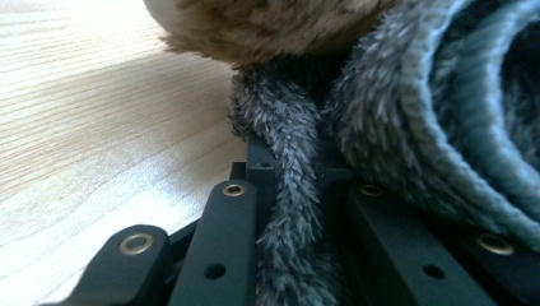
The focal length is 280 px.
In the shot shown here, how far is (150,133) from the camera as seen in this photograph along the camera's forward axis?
121 mm

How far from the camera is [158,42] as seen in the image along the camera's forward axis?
14.3 centimetres

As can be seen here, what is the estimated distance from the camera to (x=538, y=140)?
64 mm

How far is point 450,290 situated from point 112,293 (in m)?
0.06

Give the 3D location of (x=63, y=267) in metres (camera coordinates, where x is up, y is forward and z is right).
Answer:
(-0.039, 0.093, -0.070)

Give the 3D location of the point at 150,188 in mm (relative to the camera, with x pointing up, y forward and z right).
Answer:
(-14, 111, -48)

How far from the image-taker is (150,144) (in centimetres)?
11.9

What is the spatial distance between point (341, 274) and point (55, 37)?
158 millimetres

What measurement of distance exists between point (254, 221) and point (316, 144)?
0.04 metres

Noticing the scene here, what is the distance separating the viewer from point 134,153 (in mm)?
115

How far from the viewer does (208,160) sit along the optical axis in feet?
0.40

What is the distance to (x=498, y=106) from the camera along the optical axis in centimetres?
5.4

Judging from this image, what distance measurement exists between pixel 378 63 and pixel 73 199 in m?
0.11

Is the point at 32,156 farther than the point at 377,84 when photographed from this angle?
Yes

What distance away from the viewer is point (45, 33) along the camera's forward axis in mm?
128

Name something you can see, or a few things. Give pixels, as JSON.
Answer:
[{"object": "brown fur", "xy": [274, 26]}]

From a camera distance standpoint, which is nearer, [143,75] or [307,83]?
[307,83]
